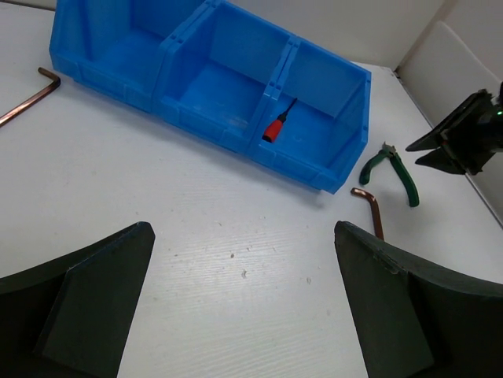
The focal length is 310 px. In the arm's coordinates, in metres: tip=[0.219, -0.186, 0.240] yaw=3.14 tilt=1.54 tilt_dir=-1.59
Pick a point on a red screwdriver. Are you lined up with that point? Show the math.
Red screwdriver: pixel (277, 127)
Going straight down, the gripper lands at: (180, 333)
Error right in the picture ≈ 0.115 m
Error up in the picture ≈ 0.330 m
Picture right, in the arm's axes = (cos(yaw), sin(yaw)) = (cos(3.14), sin(3.14)) = (-1.000, 0.002)
Picture up, in the arm's axes = (-sin(yaw), cos(yaw)) = (-0.002, -1.000)
Move = error right * picture right + error up * picture up = 0.115 * (-1.000, 0.002) + 0.330 * (-0.002, -1.000) = (-0.116, -0.330) m
Target = tip + move = (0.219, -0.186) + (-0.116, -0.330) = (0.103, -0.516) m
Length of the move = sqrt((-0.116)^2 + (-0.330)^2) = 0.350 m
Lined up (within 0.02 m)? 0.350 >= 0.02, so no
